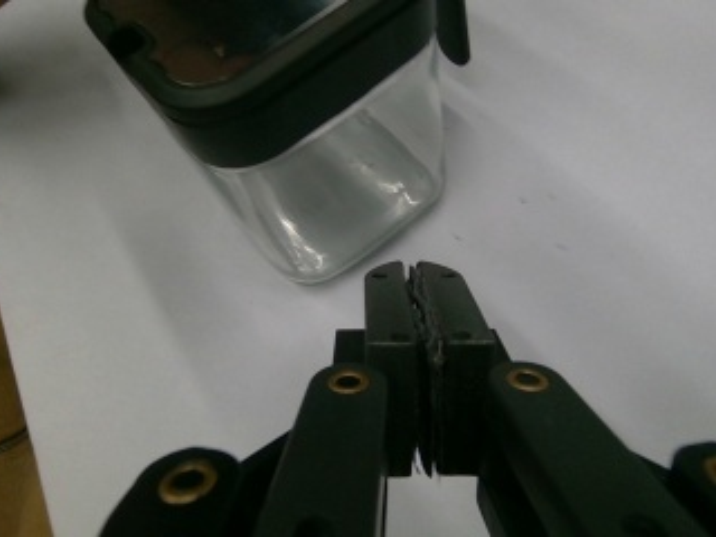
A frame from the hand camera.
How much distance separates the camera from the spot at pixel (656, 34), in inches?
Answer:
7.8
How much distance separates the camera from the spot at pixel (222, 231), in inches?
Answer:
7.7
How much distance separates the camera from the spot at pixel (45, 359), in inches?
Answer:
7.2
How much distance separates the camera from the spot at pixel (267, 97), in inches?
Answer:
3.9
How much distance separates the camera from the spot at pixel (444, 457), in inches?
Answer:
2.9
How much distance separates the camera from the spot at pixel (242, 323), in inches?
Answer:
6.8
